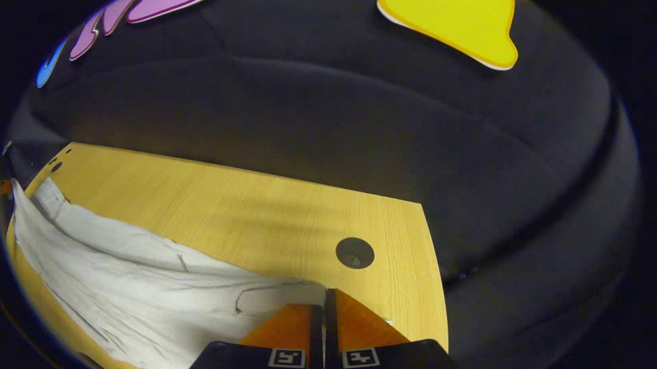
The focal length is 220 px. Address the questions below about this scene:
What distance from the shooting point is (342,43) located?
0.166m

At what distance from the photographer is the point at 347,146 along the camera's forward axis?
0.282 m

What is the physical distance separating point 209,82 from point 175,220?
8.32 inches

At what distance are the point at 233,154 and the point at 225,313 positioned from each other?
252mm

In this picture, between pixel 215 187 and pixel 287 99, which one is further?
pixel 215 187

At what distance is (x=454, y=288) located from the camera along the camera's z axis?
0.379 metres

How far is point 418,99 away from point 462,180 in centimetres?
19.3

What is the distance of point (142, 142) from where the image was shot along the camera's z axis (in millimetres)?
279

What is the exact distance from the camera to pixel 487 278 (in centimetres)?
34.9

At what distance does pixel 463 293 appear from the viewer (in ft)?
1.187

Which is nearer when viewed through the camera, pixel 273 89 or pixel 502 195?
pixel 273 89

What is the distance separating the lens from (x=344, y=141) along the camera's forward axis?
0.905 ft

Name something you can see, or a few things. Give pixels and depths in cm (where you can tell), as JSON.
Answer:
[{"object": "table", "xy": [238, 211], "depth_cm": 28.8}, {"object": "trousers", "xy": [136, 278]}]

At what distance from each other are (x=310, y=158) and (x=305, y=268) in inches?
6.74

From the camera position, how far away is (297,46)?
0.557ft

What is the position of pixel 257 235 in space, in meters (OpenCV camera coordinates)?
(-0.093, 0.075, 0.265)

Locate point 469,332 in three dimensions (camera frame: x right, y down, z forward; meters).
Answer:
(0.338, 0.380, 0.302)
